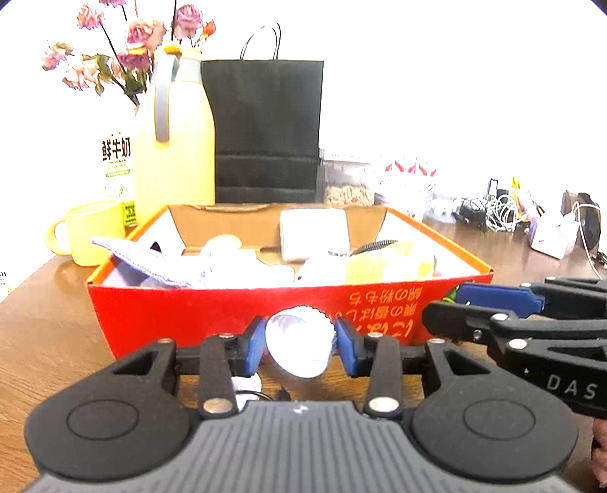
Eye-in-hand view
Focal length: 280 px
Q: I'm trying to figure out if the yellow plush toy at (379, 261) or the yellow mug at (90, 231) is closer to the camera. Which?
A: the yellow plush toy
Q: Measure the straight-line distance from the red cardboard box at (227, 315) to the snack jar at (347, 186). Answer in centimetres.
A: about 43.1 centimetres
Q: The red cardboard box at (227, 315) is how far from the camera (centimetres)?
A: about 17.5 centimetres
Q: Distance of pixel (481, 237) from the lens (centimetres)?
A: about 57.3 centimetres
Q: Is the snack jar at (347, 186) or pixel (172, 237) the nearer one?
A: pixel (172, 237)
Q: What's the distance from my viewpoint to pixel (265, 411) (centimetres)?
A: about 5.7 centimetres
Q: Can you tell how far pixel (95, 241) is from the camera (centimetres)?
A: about 17.6 centimetres
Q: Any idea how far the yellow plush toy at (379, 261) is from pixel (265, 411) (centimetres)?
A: about 17.4 centimetres
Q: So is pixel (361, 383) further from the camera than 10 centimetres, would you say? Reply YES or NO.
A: YES
